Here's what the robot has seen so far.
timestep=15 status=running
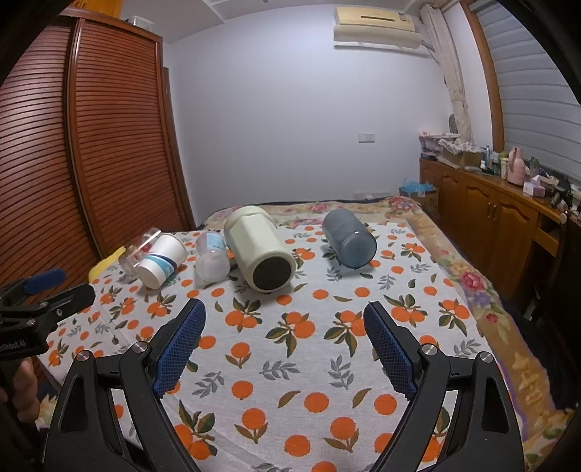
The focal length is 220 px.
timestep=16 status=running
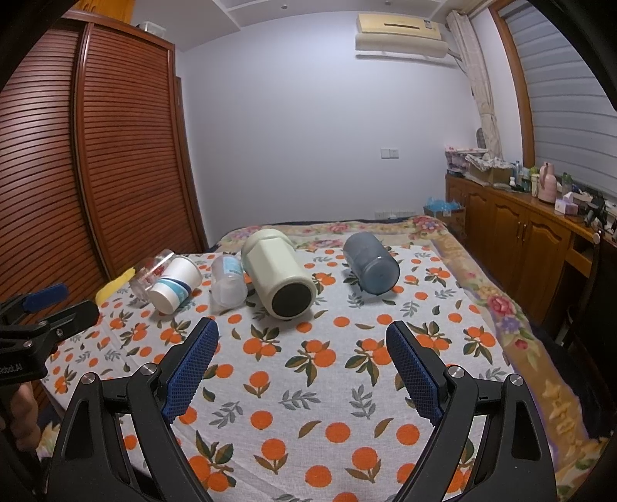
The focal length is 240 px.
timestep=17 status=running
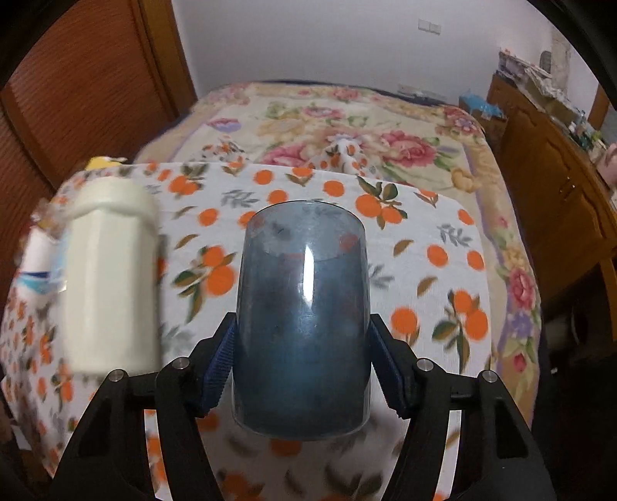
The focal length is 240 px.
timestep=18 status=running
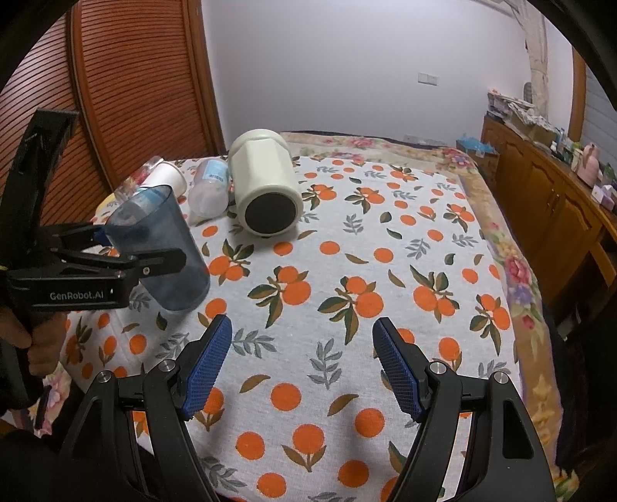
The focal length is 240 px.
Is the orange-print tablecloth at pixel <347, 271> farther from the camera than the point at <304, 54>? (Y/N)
N
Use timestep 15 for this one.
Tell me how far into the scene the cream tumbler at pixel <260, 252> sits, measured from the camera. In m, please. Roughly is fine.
roughly 0.3 m
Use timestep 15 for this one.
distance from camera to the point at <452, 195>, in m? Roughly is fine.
roughly 1.4 m
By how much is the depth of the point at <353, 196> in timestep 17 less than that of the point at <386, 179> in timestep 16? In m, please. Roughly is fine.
1.9 m
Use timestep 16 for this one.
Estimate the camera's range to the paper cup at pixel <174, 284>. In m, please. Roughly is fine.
roughly 0.3 m
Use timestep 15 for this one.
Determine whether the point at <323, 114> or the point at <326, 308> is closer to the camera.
the point at <326, 308>
